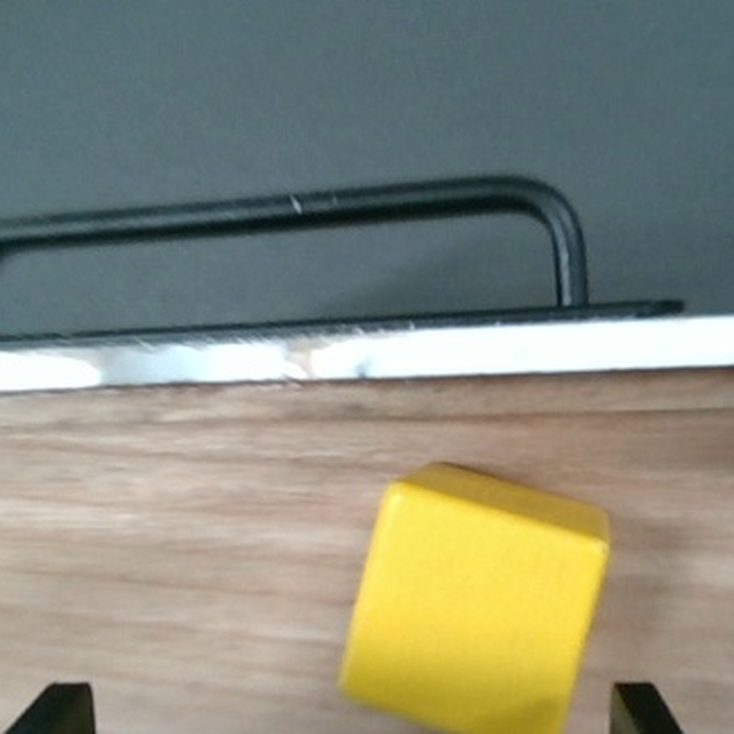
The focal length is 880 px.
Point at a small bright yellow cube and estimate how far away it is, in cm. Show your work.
Location: (485, 565)
Endpoints: (364, 575), (584, 636)
Apparent size = sqrt((584 - 364)**2 + (636 - 575)**2) = 228 px
Physical size ~ 5.2 cm
Distance = focal length * physical size / apparent size = 880 * 5.2 / 228 = 20.1 cm
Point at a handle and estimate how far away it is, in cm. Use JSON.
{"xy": [449, 198], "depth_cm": 20.9}
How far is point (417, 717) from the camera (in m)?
0.203
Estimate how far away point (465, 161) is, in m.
0.334
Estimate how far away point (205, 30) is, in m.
0.351
